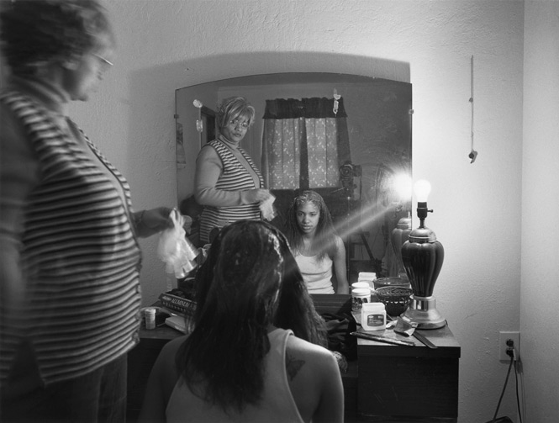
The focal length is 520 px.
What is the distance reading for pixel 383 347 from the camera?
1261 mm

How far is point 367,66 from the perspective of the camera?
1612mm

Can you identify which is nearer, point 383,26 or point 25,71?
point 25,71

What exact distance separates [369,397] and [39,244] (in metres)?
0.91

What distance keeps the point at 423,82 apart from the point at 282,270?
1021 millimetres

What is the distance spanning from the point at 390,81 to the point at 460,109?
9.1 inches

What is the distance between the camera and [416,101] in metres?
1.63

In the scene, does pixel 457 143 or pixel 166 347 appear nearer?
pixel 166 347

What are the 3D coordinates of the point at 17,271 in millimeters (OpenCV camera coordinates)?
(-309, 70, 618)

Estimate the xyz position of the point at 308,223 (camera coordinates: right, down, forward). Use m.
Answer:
(0.09, 0.04, 1.60)

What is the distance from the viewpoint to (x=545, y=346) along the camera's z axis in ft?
4.92

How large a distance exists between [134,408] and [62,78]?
52cm

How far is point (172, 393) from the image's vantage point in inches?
31.9

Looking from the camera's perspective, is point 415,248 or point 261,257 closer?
point 261,257

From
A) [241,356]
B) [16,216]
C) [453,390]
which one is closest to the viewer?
[16,216]

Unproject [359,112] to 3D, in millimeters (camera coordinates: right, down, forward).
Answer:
(244, -304, 1606)

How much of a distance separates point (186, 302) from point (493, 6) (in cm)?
125

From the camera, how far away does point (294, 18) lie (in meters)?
1.59

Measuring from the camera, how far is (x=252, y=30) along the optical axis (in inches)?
62.6

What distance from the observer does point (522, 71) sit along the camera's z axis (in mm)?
1585

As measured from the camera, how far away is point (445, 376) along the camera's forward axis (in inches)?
49.1

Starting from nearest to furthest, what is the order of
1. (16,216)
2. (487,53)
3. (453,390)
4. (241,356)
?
(16,216) < (241,356) < (453,390) < (487,53)

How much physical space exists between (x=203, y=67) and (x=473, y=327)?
3.90ft
